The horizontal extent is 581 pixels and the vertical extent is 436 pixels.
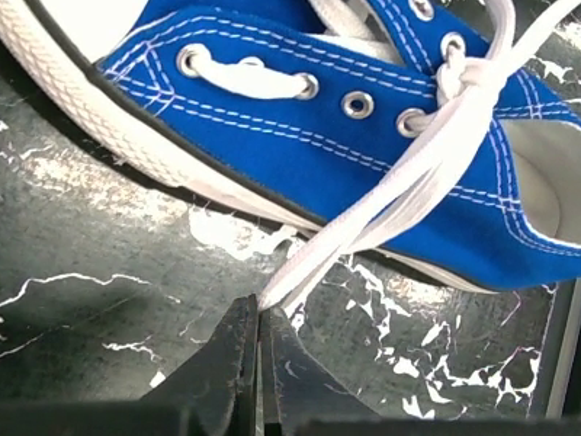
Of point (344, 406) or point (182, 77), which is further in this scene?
point (182, 77)

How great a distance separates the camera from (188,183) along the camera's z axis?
177 millimetres

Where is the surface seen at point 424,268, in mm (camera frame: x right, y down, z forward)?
(54, 20, 231)

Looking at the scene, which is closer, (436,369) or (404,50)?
(404,50)

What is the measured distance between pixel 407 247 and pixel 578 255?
0.059 meters

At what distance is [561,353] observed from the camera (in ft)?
0.990

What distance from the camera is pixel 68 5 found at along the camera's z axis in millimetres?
143

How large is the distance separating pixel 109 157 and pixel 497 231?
13.0cm

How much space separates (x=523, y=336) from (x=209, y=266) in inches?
6.83

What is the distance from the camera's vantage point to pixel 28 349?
0.559ft

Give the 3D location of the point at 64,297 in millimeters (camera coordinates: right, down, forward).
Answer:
(-72, 25, 176)

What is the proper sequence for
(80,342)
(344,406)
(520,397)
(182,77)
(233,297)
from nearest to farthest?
(344,406) → (182,77) → (80,342) → (233,297) → (520,397)

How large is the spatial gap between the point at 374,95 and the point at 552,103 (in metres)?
0.066

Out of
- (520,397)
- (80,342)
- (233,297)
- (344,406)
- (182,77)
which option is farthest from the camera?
(520,397)

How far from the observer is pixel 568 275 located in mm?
218

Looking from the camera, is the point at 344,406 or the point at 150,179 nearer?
the point at 344,406

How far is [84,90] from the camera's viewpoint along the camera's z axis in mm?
152

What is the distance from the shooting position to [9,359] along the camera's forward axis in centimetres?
16.8

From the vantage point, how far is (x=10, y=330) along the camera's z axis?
168 millimetres

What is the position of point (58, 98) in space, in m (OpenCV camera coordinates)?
(-0.065, -0.033, 0.156)

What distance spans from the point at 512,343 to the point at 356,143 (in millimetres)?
160

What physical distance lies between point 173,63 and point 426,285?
152 mm

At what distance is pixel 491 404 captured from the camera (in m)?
0.274
